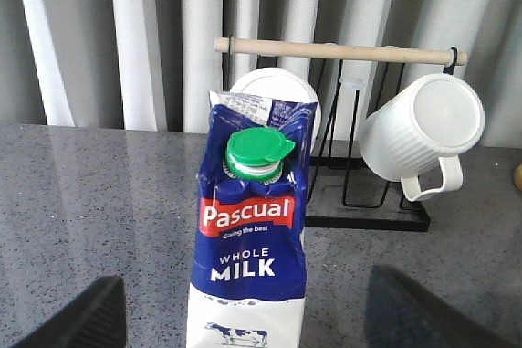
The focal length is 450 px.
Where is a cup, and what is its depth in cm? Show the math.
Position in the image: (433, 122)
Edges: (382, 177), (479, 100)
Apparent size = √((479 - 382)² + (177 - 100)²) = 124 px
Physical size ≈ 11.3 cm
Depth = focal length × physical size / apparent size = 450 × 11.3 / 124 = 41.0 cm
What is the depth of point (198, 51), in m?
0.564
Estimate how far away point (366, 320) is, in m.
0.109
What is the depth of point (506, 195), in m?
0.560
